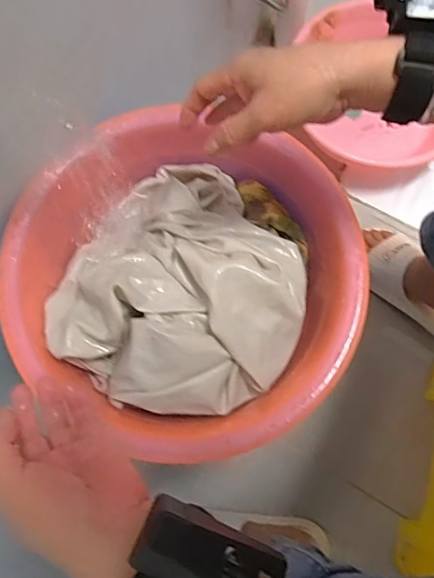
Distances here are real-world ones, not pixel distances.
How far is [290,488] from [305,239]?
1.270 feet

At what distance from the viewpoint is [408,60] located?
0.300 metres

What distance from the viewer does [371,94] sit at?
0.315 meters

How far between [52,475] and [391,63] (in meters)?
0.315

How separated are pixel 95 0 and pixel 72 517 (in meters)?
0.635

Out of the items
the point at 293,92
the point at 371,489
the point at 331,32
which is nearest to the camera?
the point at 293,92

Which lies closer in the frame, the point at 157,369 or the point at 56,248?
the point at 157,369

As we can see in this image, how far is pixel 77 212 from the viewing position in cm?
52.5

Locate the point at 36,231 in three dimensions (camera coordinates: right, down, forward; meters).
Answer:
(-0.183, -0.058, 0.490)

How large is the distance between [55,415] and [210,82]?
26.4cm

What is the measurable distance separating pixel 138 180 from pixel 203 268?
0.574 feet

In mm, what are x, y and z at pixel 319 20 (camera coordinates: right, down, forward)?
(166, -435, 785)

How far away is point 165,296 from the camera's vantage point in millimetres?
464

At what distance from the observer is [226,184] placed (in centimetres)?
53.8

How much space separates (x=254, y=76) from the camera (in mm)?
325

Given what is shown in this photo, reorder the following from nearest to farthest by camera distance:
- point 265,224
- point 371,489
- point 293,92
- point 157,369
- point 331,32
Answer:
point 293,92 → point 157,369 → point 265,224 → point 371,489 → point 331,32

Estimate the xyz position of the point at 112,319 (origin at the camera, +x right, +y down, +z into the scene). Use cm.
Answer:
(-9.6, 2.8, 44.4)

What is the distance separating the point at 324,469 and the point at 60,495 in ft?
1.750

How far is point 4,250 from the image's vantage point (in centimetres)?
46.9

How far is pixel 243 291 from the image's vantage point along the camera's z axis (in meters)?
0.453

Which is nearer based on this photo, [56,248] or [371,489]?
[56,248]

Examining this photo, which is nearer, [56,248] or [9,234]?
[9,234]

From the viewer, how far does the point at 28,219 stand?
18.87 inches
